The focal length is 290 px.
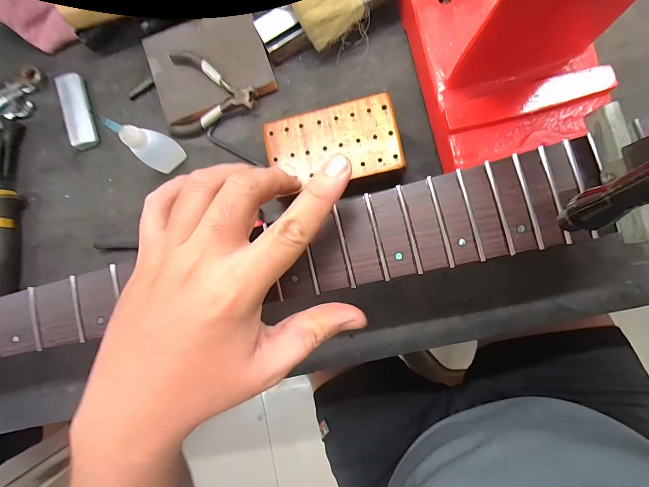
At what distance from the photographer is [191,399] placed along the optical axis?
0.150 m

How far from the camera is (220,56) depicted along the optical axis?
0.977 feet

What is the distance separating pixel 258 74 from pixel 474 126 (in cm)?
21.1

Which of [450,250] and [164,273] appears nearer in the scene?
[164,273]

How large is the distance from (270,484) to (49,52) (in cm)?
127.1

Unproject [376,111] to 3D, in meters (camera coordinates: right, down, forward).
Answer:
(0.047, -0.120, 0.265)

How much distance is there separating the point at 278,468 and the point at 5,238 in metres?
1.091

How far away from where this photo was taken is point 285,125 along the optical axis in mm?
275

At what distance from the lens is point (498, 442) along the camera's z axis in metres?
0.300

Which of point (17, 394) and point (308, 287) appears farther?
point (17, 394)

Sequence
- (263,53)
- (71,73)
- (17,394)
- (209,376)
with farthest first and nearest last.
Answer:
1. (17,394)
2. (71,73)
3. (263,53)
4. (209,376)

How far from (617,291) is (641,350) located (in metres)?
1.150

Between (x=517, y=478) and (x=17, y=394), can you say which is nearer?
(x=517, y=478)

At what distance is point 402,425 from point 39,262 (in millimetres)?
510

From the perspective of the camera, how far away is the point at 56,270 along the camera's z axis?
0.332m

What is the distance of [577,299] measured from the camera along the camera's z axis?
10.29 inches

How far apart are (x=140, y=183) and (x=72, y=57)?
18.0cm

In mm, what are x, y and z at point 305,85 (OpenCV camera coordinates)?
(-19, -164, 303)

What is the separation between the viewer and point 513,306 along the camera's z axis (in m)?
0.267

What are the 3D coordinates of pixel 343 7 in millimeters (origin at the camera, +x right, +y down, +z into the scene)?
(17, -211, 261)

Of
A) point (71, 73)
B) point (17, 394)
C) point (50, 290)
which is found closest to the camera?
point (50, 290)

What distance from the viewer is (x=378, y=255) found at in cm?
19.3

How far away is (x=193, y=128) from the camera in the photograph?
11.90 inches
